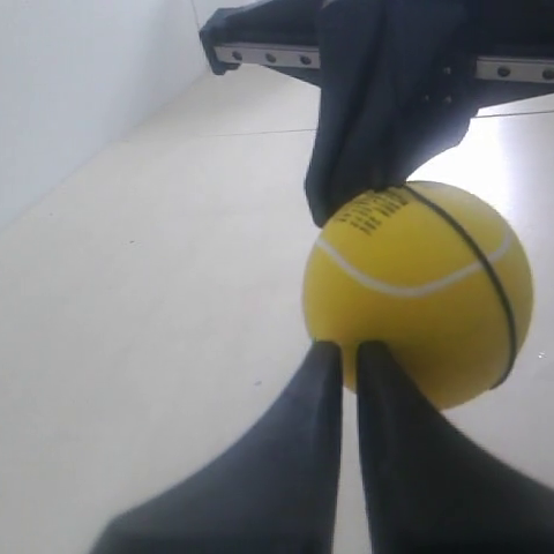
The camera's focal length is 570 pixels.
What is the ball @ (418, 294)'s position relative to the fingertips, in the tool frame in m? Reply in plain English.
Approximately 0.014 meters to the right, 0.017 meters up and 0.017 meters forward.

